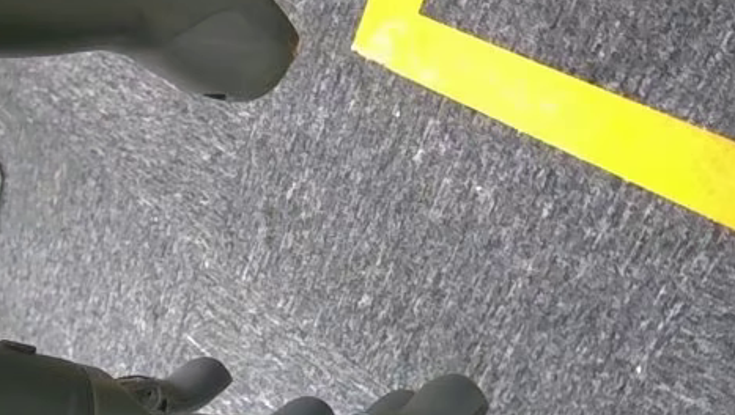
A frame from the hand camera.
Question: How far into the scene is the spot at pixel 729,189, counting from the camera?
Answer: 0.488 metres.

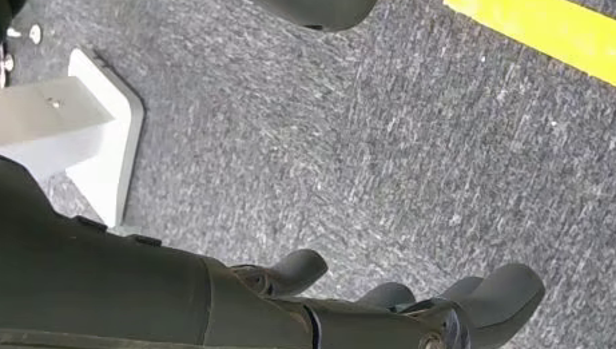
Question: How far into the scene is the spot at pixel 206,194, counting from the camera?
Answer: 0.979 metres.

